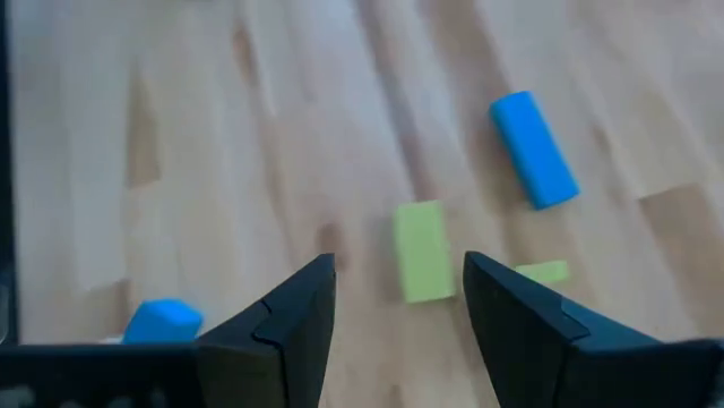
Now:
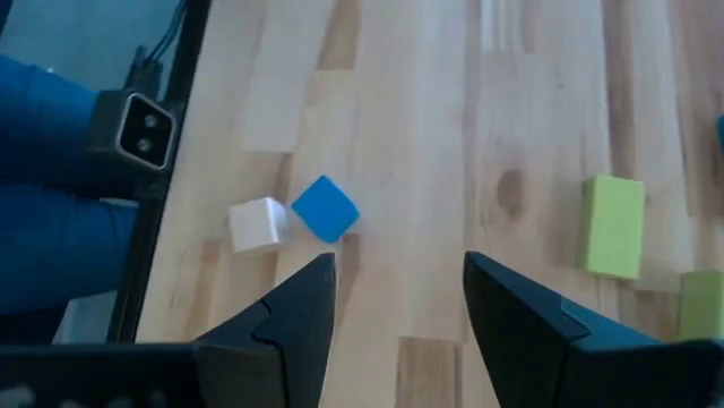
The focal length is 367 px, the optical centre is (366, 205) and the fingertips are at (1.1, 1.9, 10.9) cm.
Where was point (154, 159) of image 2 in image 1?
out of view
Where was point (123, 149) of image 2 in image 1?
out of view
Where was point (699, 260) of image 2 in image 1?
[512, 256]
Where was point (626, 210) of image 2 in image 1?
[427, 230]
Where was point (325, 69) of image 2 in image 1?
[135, 186]
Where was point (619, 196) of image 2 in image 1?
[418, 219]
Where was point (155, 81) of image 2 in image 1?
out of view
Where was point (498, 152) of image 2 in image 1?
[309, 212]
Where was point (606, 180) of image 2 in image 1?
[407, 208]
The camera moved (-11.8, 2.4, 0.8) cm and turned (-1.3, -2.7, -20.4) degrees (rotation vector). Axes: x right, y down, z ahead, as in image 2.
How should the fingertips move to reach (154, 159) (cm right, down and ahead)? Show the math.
Match in image 1: out of view, so can't triangulate
Depth by eye ≈ 25.9 cm
Right of the camera = (x − centre x) × depth / focal length = (154 − 366) × 25.9 / 367 = -15.0 cm
Down from the camera = (y − centre y) × depth / focal length = (159 − 205) × 25.9 / 367 = -3.2 cm
From the fingertips = (right, down, depth) − fingertips = (-15.0, -3.2, 25.9) − (1.1, 1.9, 10.9) = (-16.1, -5.1, 15.0) cm
Between the fingers? no
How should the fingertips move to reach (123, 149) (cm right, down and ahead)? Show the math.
Match in image 1: out of view, so can't triangulate
Depth by eye ≈ 23.6 cm
Right of the camera ≈ -15.8 cm
Down from the camera ≈ -3.7 cm
From the fingertips = (right, down, depth) − fingertips = (-15.8, -3.7, 23.6) − (1.1, 1.9, 10.9) = (-16.9, -5.6, 12.7) cm
Between the fingers? no
